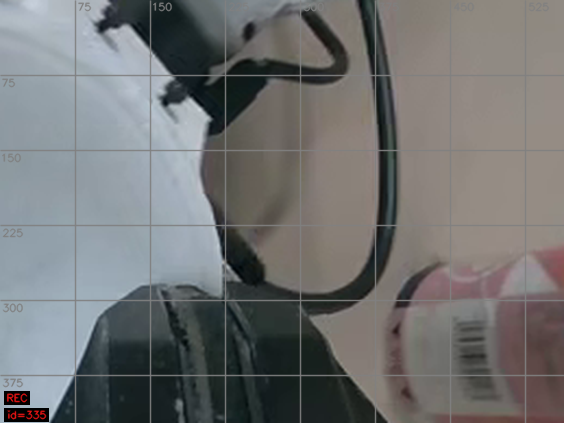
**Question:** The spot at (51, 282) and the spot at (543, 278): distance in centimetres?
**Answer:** roughly 22.1 cm

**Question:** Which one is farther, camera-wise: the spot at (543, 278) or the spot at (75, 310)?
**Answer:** the spot at (543, 278)

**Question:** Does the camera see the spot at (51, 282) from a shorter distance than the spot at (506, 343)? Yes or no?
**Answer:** yes

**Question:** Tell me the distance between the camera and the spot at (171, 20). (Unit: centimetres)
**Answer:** roughly 19.8 cm

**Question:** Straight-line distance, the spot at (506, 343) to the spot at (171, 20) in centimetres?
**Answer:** roughly 16.7 cm

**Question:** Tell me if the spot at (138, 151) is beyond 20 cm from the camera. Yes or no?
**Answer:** no

